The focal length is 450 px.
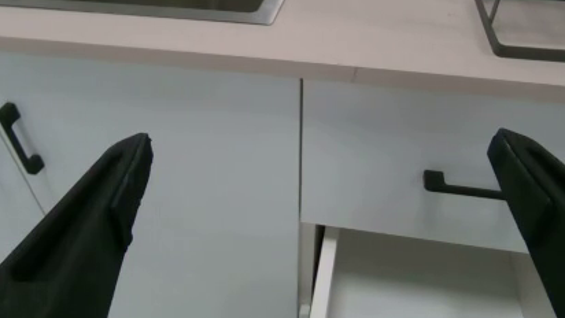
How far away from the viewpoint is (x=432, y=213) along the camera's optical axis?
49.9 cm

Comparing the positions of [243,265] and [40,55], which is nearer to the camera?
[40,55]

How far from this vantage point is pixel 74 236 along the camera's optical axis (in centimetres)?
9.1

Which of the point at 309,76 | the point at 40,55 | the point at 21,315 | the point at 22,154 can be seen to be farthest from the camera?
the point at 22,154

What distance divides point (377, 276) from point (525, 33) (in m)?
0.405

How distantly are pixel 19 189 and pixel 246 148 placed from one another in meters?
0.350

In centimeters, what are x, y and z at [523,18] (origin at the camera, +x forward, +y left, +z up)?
(45.1, -24.4, 14.2)

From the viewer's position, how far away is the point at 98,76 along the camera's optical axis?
0.462 meters

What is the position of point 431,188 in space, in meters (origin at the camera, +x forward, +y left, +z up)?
(0.451, -0.151, -0.030)

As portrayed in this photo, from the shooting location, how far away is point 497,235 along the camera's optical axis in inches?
19.83

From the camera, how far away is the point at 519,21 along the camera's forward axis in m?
0.448

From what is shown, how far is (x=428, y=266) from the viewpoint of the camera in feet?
2.269

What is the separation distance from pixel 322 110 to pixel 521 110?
0.589ft

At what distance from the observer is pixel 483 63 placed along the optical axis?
38.9 cm

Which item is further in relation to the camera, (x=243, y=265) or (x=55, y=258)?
(x=243, y=265)

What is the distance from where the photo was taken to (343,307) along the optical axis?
64.7cm

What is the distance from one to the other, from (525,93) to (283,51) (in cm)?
21.0

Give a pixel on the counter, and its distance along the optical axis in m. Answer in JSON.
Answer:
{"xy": [431, 73], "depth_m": 0.376}
